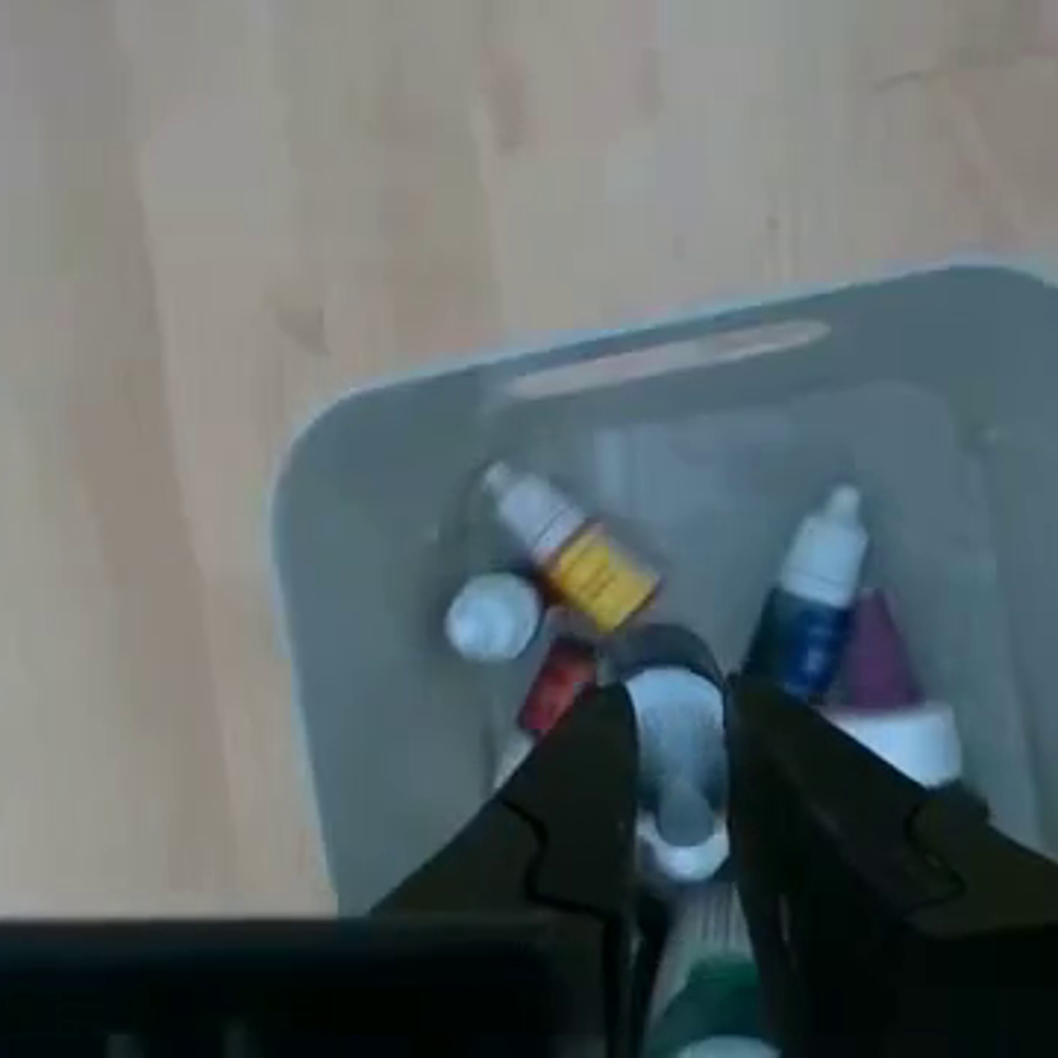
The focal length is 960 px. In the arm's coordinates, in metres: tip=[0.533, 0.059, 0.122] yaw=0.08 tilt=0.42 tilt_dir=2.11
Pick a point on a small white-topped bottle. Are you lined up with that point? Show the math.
Small white-topped bottle: pixel (680, 839)
Going straight down, the gripper lands at: (668, 705)
Error right in the picture ≈ 0.002 m
Error up in the picture ≈ -0.013 m
Picture right, in the arm's axes = (cos(yaw), sin(yaw)) = (cos(0.08), sin(0.08)) = (0.997, 0.080)
Picture up, in the arm's axes = (-sin(yaw), cos(yaw)) = (-0.080, 0.997)
Move = error right × picture right + error up × picture up = 0.002 × (0.997, 0.080) + (-0.013) × (-0.080, 0.997) = (0.003, -0.013) m
New position = tip + move = (0.533, 0.059) + (0.003, -0.013) = (0.536, 0.046) m
Length of the move = √(0.003² + (-0.013)²) = 0.013 m
Lined up (within 0.02 m)? 0.013 < 0.02, so yes
